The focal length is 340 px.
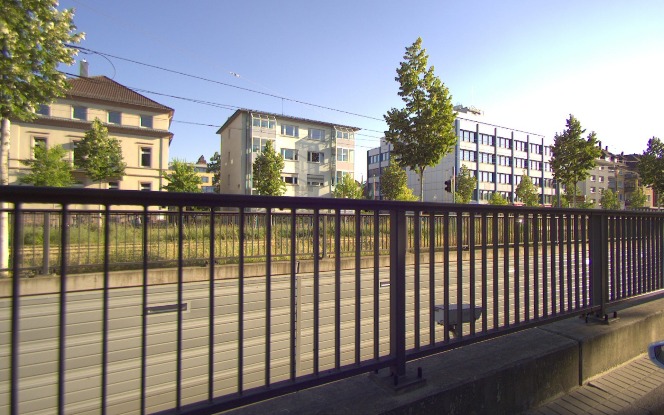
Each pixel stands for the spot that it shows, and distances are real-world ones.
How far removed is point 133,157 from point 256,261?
35.1m

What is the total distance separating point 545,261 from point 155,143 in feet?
132

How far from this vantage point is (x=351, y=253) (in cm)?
807

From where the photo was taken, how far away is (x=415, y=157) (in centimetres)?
1084

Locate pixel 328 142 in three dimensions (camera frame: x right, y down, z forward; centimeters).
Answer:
(-80, -895, 4690)

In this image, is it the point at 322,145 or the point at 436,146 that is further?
the point at 322,145

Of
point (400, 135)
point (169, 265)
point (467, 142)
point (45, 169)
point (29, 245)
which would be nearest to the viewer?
point (169, 265)

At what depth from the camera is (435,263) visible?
9290mm

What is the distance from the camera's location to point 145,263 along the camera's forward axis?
626 cm

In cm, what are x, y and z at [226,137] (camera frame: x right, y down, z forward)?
(-1488, -955, 4691)

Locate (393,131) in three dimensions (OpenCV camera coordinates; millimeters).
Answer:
(1944, -2471, 11220)

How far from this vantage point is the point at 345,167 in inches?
1832

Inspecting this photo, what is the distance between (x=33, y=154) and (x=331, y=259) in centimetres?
3722

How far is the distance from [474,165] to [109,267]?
63490mm

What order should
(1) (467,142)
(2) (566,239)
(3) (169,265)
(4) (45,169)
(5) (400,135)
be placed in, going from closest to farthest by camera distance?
(2) (566,239) → (3) (169,265) → (5) (400,135) → (4) (45,169) → (1) (467,142)

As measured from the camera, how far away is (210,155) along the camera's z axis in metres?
70.6

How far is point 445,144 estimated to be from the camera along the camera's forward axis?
34.8 feet

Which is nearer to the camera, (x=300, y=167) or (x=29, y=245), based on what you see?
(x=29, y=245)

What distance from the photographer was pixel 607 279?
3318 mm

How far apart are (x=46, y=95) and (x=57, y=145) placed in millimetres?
28055

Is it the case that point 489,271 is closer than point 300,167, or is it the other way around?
point 489,271

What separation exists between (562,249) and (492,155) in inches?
2681

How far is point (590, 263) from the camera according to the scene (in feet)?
10.6
